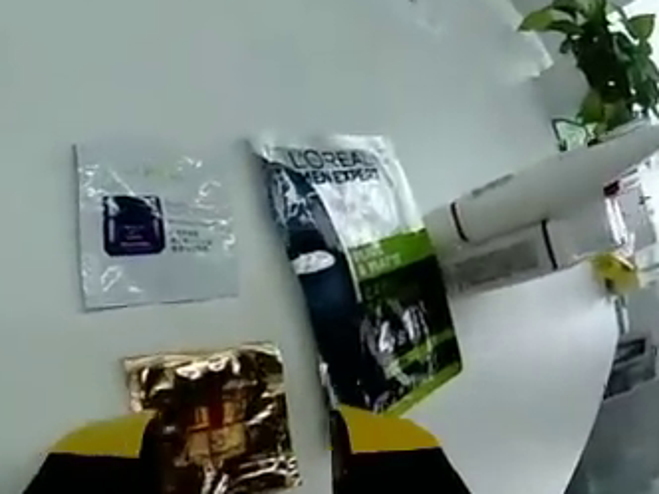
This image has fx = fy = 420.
Question: How far is the silver sachet at <153, 227> from the gold foil sachet at <213, 425>? (in millimetres)
Answer: 74 millimetres

Question: Depth estimate for the black-and-green sachet at <366, 280>, please. (in millimetres)
Answer: 206 millimetres

Question: Pick the nearer of the spot at <209, 88> and the silver sachet at <153, 227>.
Answer: The silver sachet at <153, 227>

Question: Quick one: the gold foil sachet at <213, 425> nearer the lens than the spot at <449, 413>?
Answer: Yes

Question: Which object lies further away from the lens, the spot at <52, 151> or the spot at <427, 102>?
Answer: The spot at <427, 102>

Question: nearer the camera? the spot at <48, 163> or the spot at <193, 100>
Answer: The spot at <48, 163>

Question: Say whether the spot at <167, 272> is located less than 300 millimetres from the camera that shot this.
Answer: Yes

